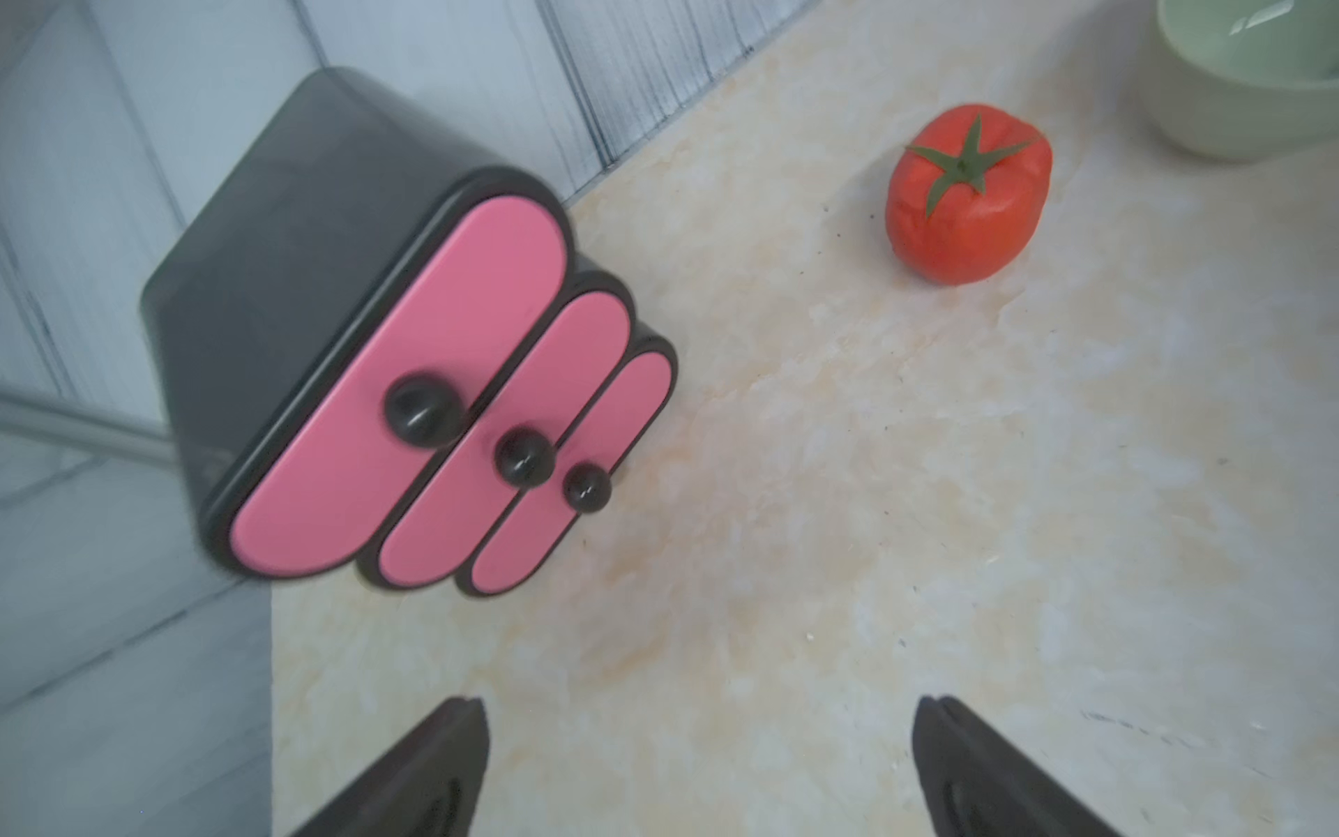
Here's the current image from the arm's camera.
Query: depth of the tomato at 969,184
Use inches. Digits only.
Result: 8.5
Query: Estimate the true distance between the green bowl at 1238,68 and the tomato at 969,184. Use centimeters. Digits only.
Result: 10.2
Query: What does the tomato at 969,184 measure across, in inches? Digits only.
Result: 2.7
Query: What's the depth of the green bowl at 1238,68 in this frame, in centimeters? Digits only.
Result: 19.1
